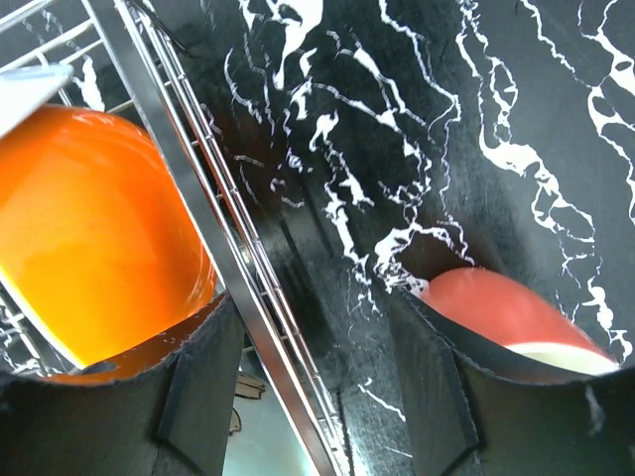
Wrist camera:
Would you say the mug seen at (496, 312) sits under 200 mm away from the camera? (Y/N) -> Y
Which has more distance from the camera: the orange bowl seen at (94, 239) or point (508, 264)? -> point (508, 264)
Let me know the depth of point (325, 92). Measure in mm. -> approximately 209 mm
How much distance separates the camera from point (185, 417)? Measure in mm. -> approximately 77 mm
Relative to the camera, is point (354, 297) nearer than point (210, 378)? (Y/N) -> N
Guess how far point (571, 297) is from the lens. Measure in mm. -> approximately 228 mm
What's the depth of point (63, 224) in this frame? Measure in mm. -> approximately 119 mm
